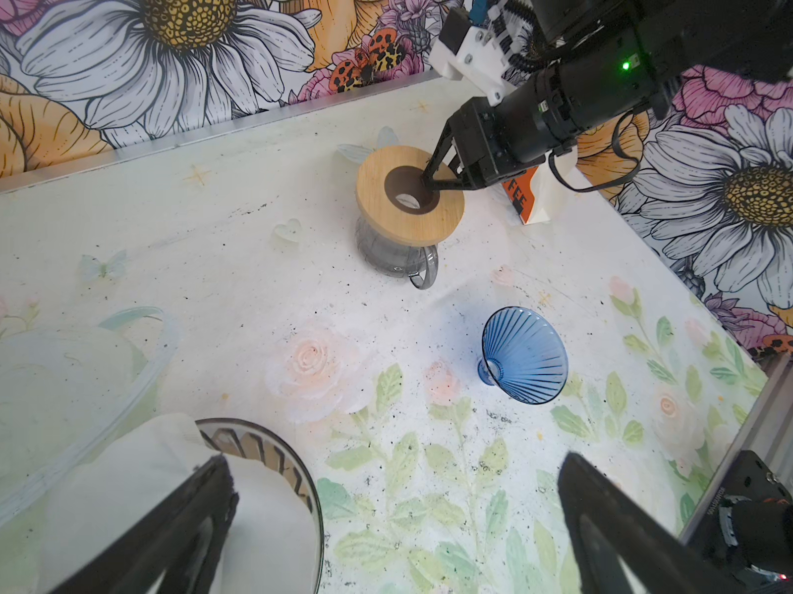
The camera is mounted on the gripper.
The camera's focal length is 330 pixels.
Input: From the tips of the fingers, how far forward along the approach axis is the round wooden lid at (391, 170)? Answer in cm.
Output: The round wooden lid at (391, 170): 30.2 cm.
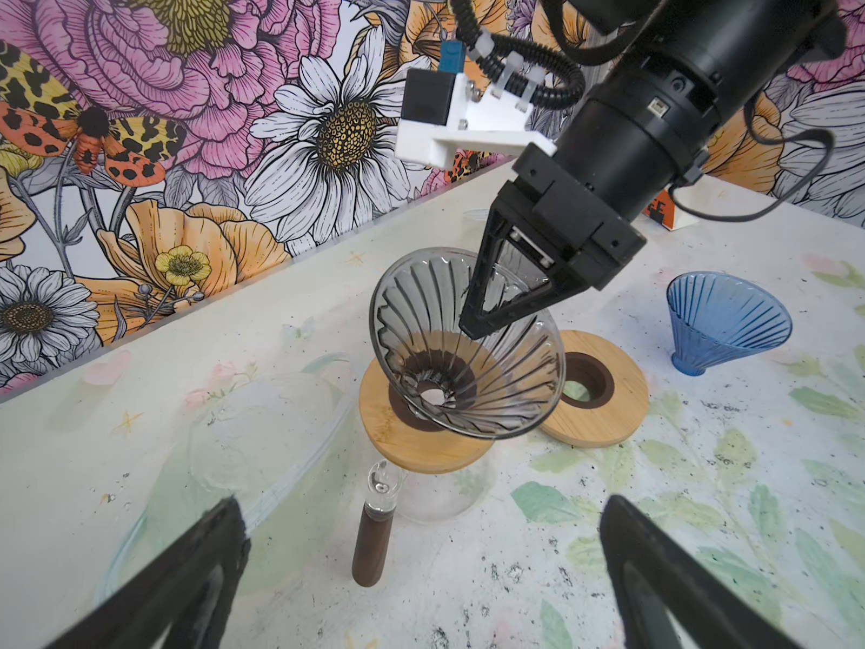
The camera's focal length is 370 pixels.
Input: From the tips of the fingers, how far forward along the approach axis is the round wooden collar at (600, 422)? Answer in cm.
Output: The round wooden collar at (600, 422): 18.4 cm.
